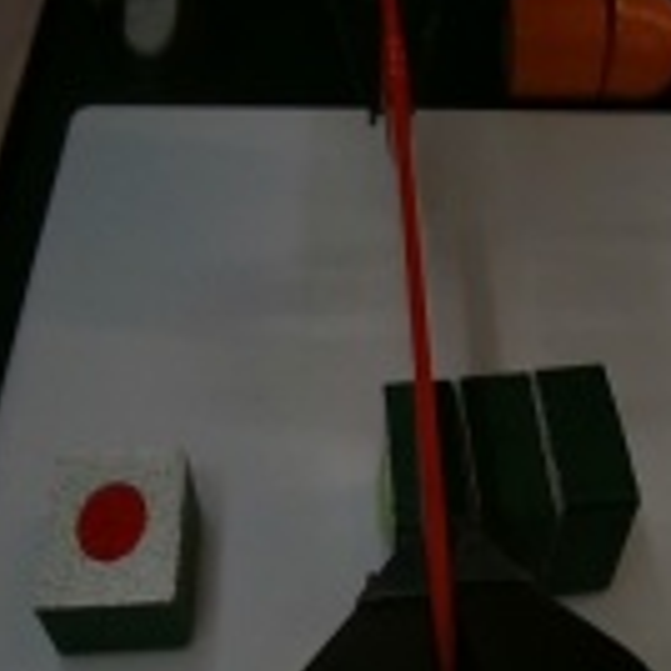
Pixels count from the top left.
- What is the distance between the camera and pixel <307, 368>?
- 24.9cm.
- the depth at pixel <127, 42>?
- 33.1cm.
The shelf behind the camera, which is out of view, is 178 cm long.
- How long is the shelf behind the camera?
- 178 cm
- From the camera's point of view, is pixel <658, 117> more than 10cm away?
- Yes.
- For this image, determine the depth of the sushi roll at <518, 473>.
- 19.4cm.
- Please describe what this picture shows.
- A dim view of a pale board holding dark green blocks that look like toy sushi, one with a white face and a red dot, with a long red strip in front and orange rounded objects at the top right.
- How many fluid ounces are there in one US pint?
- There are 16 US fluid ounces in one US pint.
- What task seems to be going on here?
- Handling or separating toy sushi pieces
